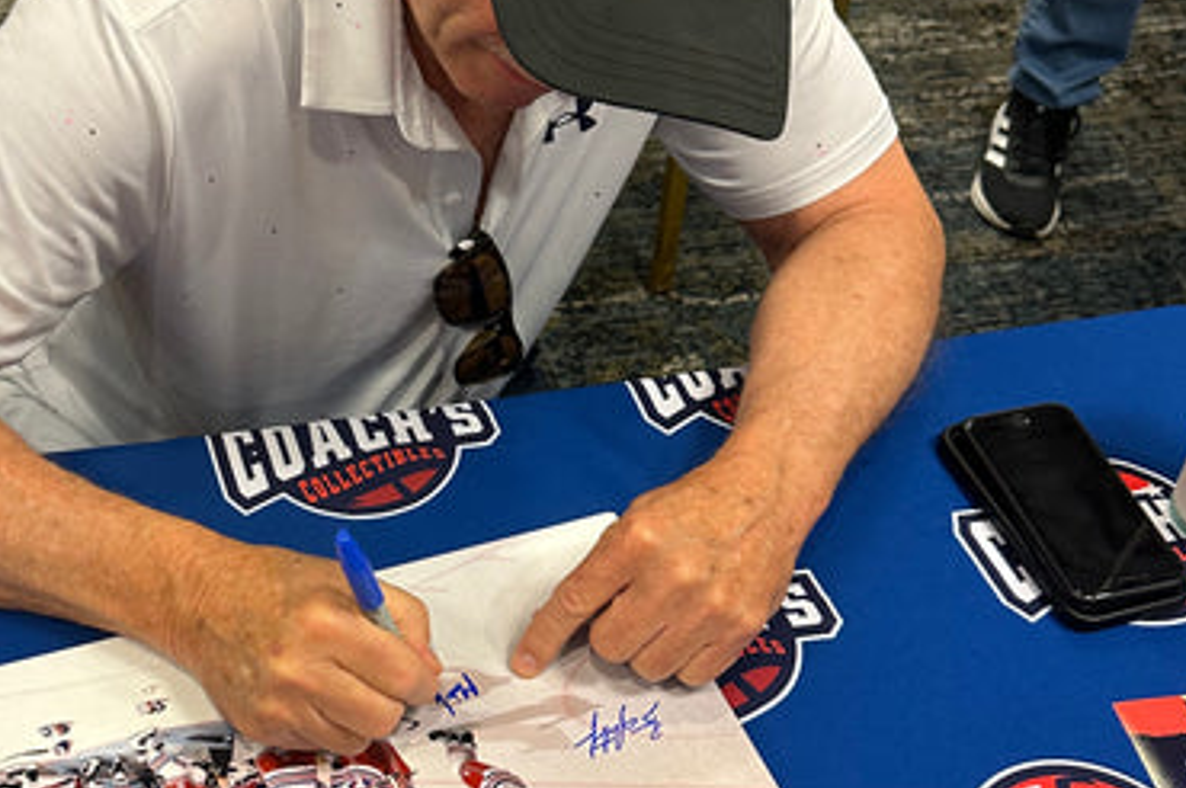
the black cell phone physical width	0.2 feet
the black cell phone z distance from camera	3.6 feet
